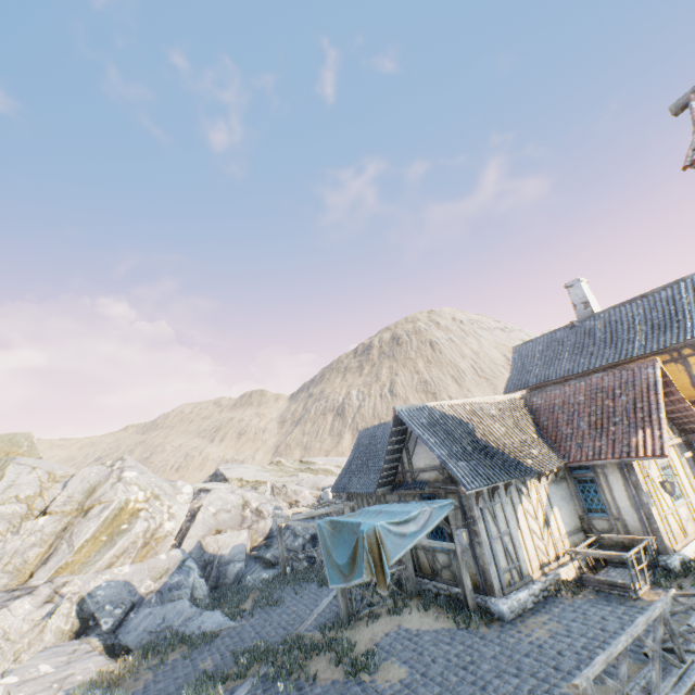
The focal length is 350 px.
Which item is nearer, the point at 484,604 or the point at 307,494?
the point at 484,604

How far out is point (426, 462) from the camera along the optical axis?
1288cm

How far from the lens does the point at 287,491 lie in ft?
83.0

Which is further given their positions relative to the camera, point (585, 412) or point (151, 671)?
point (585, 412)

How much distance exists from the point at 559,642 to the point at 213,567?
15996 millimetres

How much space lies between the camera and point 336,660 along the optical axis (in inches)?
350

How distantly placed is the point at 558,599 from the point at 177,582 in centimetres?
1470

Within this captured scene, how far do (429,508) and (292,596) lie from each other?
322 inches

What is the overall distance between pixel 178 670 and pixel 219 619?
9.33ft

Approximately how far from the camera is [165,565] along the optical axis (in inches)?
625

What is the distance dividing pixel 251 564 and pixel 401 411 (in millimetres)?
12501

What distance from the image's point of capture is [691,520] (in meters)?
12.0

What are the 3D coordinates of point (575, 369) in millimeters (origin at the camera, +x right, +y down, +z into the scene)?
(11570, 1132, 17672)

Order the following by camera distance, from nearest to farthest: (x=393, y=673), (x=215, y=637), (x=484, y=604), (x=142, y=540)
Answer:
(x=393, y=673) → (x=484, y=604) → (x=215, y=637) → (x=142, y=540)

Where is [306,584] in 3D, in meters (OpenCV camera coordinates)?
(-1.81, 10.57, 15.48)

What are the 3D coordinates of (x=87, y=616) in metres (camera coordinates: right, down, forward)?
(-10.05, 10.39, 13.43)

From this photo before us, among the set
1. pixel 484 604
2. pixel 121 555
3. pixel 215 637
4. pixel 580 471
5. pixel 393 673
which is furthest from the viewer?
pixel 121 555

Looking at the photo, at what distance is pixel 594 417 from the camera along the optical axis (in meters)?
13.1

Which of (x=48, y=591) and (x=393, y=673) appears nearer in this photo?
(x=393, y=673)

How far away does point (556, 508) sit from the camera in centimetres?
1245

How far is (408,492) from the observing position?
13.2 m

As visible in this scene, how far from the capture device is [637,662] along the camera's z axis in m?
7.05

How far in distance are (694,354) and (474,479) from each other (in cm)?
1139
